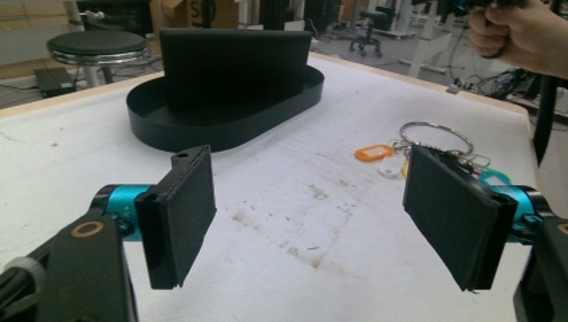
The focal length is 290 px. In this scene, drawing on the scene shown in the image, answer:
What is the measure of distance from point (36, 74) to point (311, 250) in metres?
2.352

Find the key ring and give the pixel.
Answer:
[437,137]

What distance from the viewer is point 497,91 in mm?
2554

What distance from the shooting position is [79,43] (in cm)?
97.2

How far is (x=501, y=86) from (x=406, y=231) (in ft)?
9.954

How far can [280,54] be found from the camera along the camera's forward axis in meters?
0.376

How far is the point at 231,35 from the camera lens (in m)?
0.338

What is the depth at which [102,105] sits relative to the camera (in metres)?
0.360

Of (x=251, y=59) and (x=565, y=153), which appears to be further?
(x=565, y=153)

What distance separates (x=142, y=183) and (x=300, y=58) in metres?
0.258

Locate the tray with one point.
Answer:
(221, 124)

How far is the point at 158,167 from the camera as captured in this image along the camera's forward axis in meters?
0.265

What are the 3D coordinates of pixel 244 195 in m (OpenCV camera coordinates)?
(-0.032, 0.030, 0.244)

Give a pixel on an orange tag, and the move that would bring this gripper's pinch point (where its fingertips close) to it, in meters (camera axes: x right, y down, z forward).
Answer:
(374, 153), offset (0.088, -0.013, 0.200)

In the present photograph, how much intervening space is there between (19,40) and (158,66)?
0.987 metres

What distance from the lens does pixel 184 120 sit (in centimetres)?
34.4

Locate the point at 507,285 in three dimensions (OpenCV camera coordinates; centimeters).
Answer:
(15.0, 8.4, 19.3)

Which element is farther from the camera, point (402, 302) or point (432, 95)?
point (432, 95)

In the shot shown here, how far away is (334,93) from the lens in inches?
18.58

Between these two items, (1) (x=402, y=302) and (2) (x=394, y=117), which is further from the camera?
(2) (x=394, y=117)
